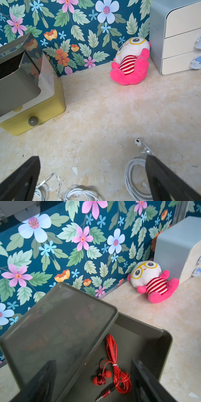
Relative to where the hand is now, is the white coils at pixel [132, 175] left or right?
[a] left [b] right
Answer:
b
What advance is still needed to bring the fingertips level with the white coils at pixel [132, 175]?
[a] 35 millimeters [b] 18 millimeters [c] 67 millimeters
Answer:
c
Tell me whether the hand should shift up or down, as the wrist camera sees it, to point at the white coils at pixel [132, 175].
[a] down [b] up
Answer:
a
